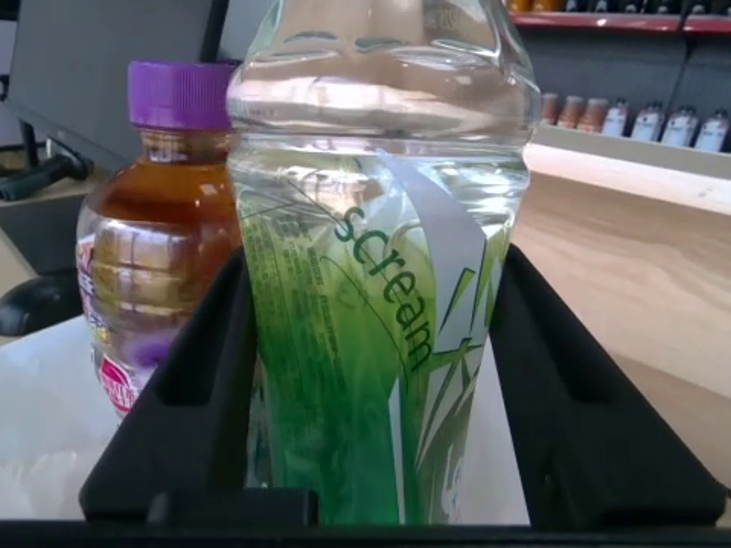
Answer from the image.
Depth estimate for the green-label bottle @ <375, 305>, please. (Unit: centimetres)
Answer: 9.0
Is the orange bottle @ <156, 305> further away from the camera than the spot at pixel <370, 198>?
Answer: Yes.
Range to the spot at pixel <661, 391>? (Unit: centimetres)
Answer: 40.2
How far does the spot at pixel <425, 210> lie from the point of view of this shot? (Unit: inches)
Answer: 3.3
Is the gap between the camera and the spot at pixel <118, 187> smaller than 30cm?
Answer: Yes.
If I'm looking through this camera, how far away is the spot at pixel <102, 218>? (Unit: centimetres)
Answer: 12.9
